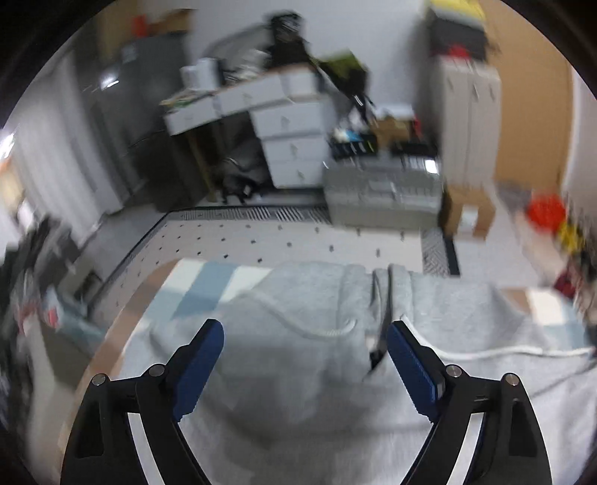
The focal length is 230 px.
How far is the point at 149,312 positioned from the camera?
0.259 metres

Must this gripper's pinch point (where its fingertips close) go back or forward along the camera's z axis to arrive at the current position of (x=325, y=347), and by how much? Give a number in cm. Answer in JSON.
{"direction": "forward", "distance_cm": 5.2}

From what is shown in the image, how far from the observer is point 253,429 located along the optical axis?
13.5cm

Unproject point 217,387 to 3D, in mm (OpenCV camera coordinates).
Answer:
(-74, 108, 163)

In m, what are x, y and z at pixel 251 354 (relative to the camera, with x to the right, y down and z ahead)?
(-0.046, 0.082, 0.184)

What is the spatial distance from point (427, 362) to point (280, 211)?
113.2 centimetres

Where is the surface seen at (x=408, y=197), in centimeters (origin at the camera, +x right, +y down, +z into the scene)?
(36.6, -22.0, 74.5)

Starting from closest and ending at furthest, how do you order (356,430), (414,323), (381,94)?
(356,430)
(414,323)
(381,94)

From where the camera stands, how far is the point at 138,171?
1.424 meters

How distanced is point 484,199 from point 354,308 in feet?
2.949

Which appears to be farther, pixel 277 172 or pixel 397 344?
pixel 277 172

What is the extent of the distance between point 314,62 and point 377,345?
113.9 centimetres

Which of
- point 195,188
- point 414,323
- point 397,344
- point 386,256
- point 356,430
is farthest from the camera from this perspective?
point 195,188

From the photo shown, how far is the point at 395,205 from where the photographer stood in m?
0.783

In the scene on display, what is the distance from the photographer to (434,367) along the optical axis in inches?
2.76

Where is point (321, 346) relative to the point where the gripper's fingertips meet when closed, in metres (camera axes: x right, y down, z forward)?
(0.012, 0.036, 0.053)

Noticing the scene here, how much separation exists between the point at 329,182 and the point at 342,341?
73.7 cm

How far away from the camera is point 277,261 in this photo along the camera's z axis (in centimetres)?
89.1

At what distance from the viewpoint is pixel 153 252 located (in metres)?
1.179

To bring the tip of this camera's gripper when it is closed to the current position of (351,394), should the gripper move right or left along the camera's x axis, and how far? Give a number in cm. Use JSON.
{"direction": "right", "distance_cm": 3.2}

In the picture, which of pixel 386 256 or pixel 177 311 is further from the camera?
pixel 386 256

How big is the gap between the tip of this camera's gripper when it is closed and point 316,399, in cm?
6.8

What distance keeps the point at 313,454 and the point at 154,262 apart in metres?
1.303

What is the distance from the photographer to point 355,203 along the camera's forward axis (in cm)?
84.3

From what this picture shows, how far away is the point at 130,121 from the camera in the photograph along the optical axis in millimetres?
1081

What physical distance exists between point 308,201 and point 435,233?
65.1 centimetres

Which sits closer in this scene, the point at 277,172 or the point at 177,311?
the point at 177,311
